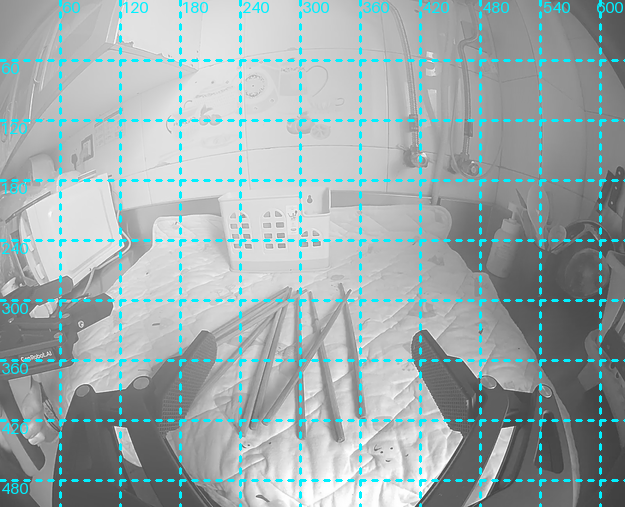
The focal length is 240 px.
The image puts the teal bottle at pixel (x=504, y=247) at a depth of 382 mm.
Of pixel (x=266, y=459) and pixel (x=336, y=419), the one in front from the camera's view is pixel (x=266, y=459).
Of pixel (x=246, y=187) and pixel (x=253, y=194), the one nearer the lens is pixel (x=253, y=194).
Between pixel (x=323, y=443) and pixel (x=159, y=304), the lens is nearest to pixel (x=323, y=443).
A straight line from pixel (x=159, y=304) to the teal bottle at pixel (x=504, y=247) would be 674 mm long.
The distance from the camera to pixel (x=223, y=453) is 157 mm.
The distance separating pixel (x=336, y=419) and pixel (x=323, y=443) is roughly 26 mm.
